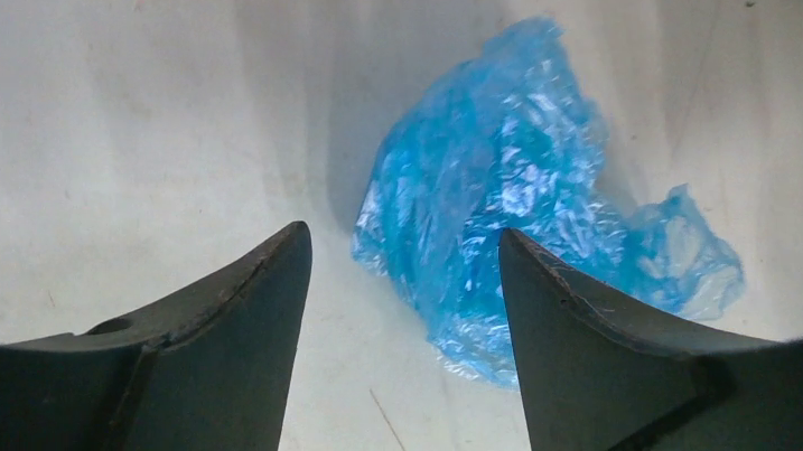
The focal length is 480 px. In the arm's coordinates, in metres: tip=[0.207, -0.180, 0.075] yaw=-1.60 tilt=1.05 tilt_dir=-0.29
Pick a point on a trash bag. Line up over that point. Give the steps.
Trash bag: at (492, 159)
Spot straight below the gripper: (349, 241)
Gap right in the picture ~ 0.049 m
Gap up in the picture ~ 0.032 m
Picture right, in the arm's axes = (cos(yaw), sin(yaw)) = (cos(-1.60), sin(-1.60)) = (-0.029, -1.000)
Picture up, in the arm's axes = (-sin(yaw), cos(yaw)) = (1.000, -0.029)
Move = gap right * picture right + gap up * picture up = 0.049 * (-0.029, -1.000) + 0.032 * (1.000, -0.029) = (0.031, -0.050) m
Target = tip + move = (0.207, -0.180) + (0.031, -0.050) = (0.238, -0.230) m
Distance to move = sqrt(0.031**2 + (-0.050)**2) = 0.059 m
Lined up to begin with (within 0.02 m)? 0.059 >= 0.02, so no
